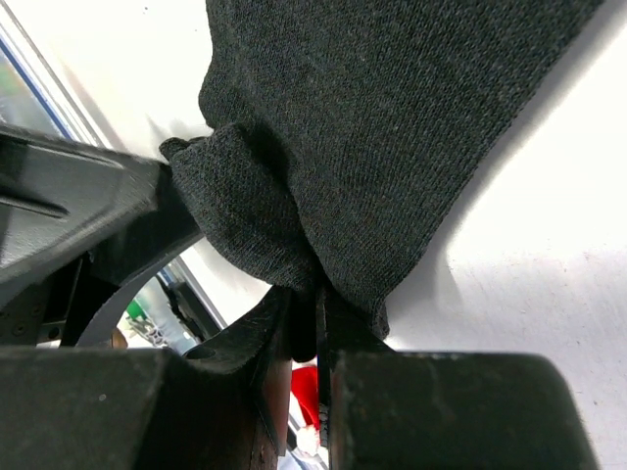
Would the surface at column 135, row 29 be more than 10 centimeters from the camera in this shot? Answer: Yes.
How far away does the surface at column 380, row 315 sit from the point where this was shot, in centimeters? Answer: 12.3
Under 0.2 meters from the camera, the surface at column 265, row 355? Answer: Yes.
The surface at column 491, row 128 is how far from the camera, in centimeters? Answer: 7.1
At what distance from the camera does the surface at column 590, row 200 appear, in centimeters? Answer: 6.9
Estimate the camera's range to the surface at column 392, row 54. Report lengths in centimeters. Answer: 7.8
